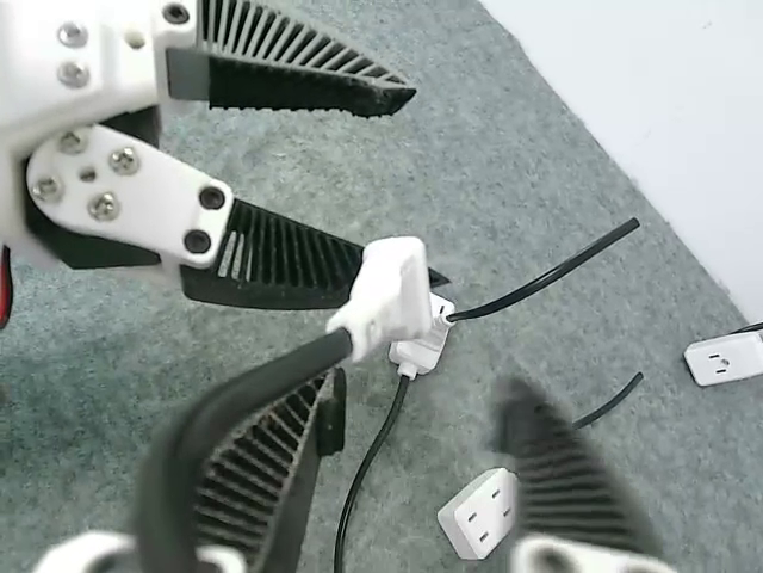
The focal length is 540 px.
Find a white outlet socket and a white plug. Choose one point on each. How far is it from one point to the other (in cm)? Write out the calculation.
White outlet socket: at (483, 515), depth ≈ 30.2 cm
White plug: at (388, 293), depth ≈ 11.6 cm
Offset in the image plane ≈ 13.6 cm
Depth offset = 30.2 − 11.6 = 18.6 cm
Straight-line distance = √(offset in the image plane² + depth offset²) = √(13.6² + 18.6²) = 23.0 cm
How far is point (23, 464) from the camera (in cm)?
25.9
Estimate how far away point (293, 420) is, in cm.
10.3
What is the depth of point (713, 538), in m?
0.368
